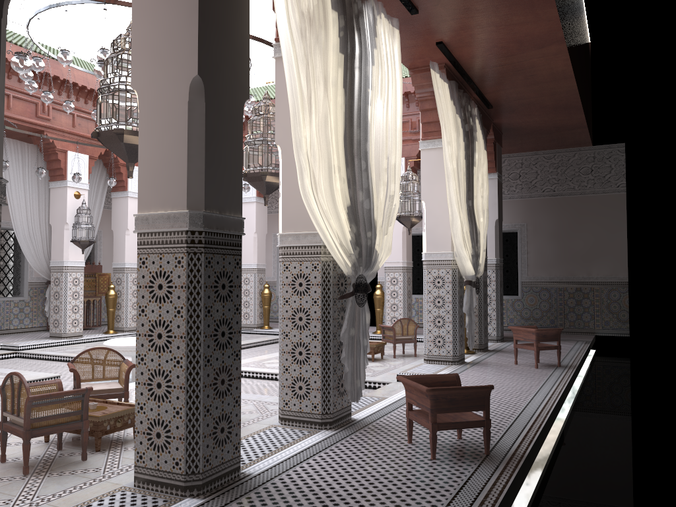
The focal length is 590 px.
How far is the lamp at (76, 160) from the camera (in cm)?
505.0
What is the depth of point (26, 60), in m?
3.475
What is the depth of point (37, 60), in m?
3.318
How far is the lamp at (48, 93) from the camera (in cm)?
397.2
